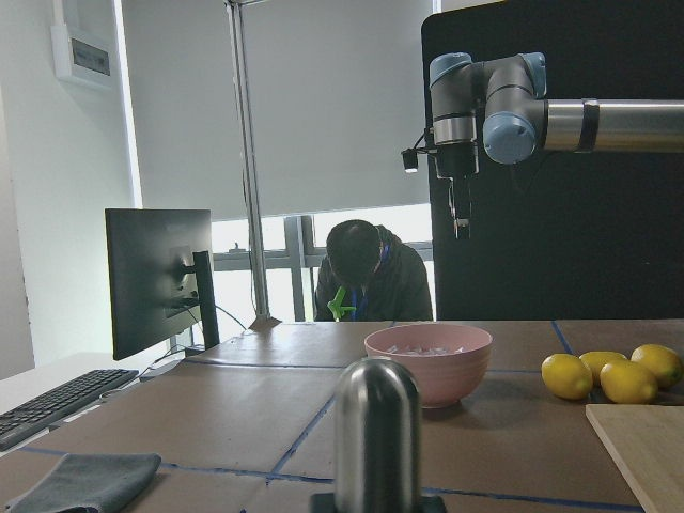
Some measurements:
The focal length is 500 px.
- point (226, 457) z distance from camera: 0.64 m
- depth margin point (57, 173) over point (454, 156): 1.50 m
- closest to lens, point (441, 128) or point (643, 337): point (441, 128)
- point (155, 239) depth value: 1.20 m
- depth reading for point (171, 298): 1.26 m
